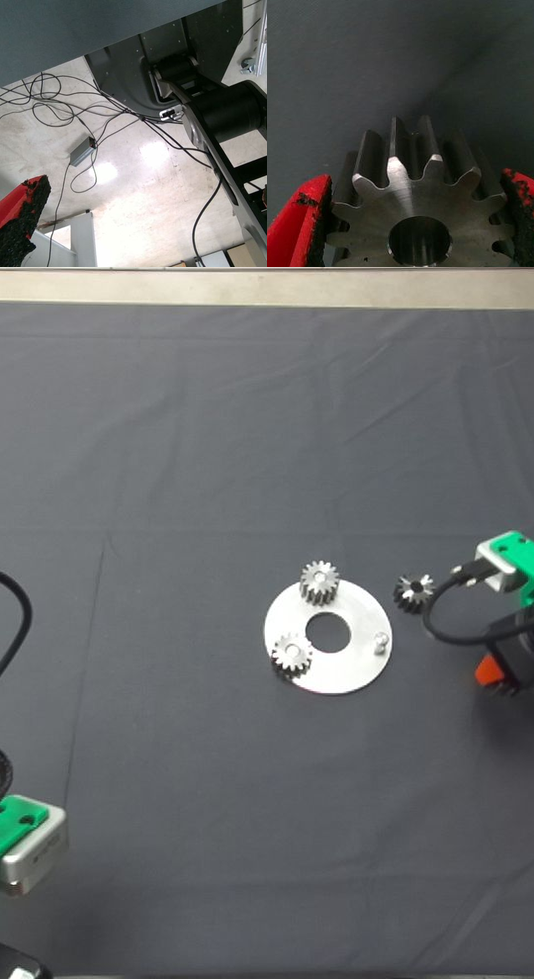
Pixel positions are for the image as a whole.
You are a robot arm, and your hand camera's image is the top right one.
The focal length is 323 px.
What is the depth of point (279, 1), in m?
0.128
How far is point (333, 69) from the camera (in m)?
0.138
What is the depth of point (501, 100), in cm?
14.1
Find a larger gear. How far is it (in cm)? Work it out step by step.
Position in the image: (418, 228)
Edges: (333, 209), (500, 209)
Span in pixels = 500 - 333 = 167 px
True span: about 4.1 cm
Distance = focal length * true span / span in pixels = 323 * 4.1 / 167 = 7.9 cm
